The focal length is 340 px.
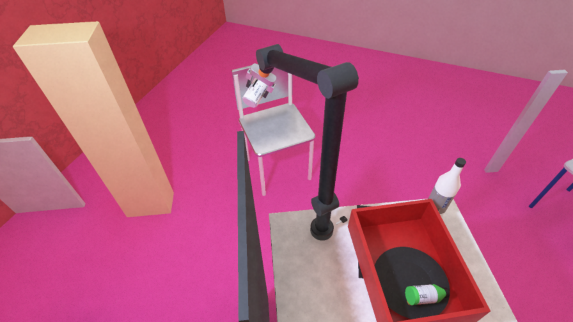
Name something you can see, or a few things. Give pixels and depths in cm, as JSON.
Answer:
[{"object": "can", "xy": [254, 93], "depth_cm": 134.2}, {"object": "bottle", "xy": [426, 294], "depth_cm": 106.0}, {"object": "plate", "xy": [407, 273], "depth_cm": 117.5}]

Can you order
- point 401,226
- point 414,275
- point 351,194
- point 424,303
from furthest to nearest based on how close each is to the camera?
point 351,194
point 401,226
point 414,275
point 424,303

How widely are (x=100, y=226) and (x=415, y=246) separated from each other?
212.9cm

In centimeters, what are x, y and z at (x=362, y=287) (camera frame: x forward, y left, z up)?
(115.1, -25.8, -42.9)

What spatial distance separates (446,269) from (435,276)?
0.05 m

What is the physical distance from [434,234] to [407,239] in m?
0.10

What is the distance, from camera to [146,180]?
7.106 feet

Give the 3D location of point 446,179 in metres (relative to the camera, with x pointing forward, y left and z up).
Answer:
(1.181, -0.553, -0.065)

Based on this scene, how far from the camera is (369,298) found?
1.12 meters

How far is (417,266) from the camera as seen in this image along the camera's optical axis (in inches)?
46.82

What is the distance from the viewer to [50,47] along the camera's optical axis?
1.46 m

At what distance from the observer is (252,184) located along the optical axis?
263.0 centimetres

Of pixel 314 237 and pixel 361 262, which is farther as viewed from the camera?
pixel 314 237

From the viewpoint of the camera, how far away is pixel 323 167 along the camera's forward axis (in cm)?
99.9

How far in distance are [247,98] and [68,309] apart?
5.726ft

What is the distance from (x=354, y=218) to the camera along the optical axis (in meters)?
1.19

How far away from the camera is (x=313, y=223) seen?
50.32 inches

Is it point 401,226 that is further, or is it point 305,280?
point 401,226
